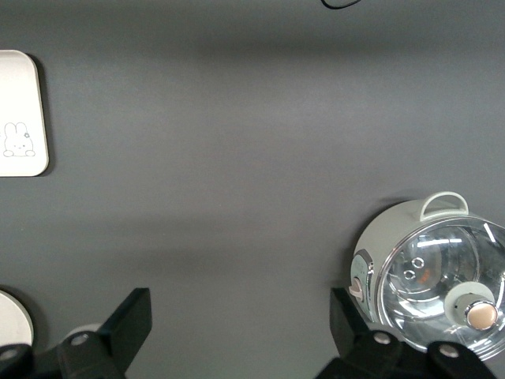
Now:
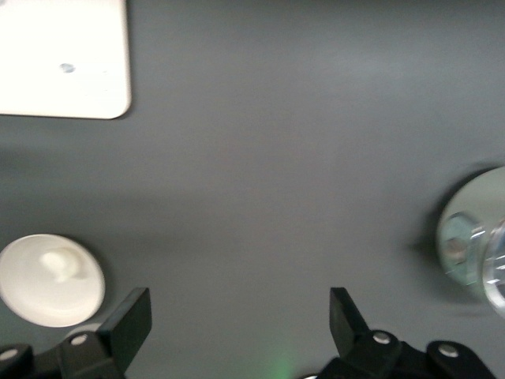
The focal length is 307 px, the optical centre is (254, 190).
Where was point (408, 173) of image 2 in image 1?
[316, 212]
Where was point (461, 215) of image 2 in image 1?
[360, 253]
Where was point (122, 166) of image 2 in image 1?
[47, 219]
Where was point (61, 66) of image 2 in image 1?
out of view
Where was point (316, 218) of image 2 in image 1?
[233, 259]
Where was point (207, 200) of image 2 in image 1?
[128, 247]
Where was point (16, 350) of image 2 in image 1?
on the gripper
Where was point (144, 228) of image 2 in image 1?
[72, 276]
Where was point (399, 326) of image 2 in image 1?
hidden
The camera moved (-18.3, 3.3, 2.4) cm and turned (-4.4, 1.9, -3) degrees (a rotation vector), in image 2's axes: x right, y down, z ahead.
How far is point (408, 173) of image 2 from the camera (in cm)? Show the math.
Same point in image 1: (316, 212)
Lens distortion: small
With the camera's turn undone = (316, 212) rotated by (4.4, -1.9, 3) degrees = (305, 191)
Disparity in x = 305 - 408 = -103 px
Pixels from centre = 305 - 254 = 51 px
Depth = (focal length · move right - pixels from centre · move ahead) / disparity = (307 · (-18.3) - 51 · 2.4) / (-103) = (-5618.1 - 122.4) / (-103) = -5740.5 / (-103) = 55.7 cm
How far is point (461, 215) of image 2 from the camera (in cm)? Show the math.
Same point in image 1: (360, 253)
Lens distortion: small
With the camera's turn undone = (360, 253) rotated by (4.4, -1.9, 3) degrees = (345, 233)
Disparity in x = 345 - 461 = -116 px
Pixels from centre = 345 - 254 = 91 px
Depth = (focal length · move right - pixels from centre · move ahead) / disparity = (307 · (-18.3) - 91 · 2.4) / (-116) = (-5618.1 - 218.4) / (-116) = -5836.5 / (-116) = 50.3 cm
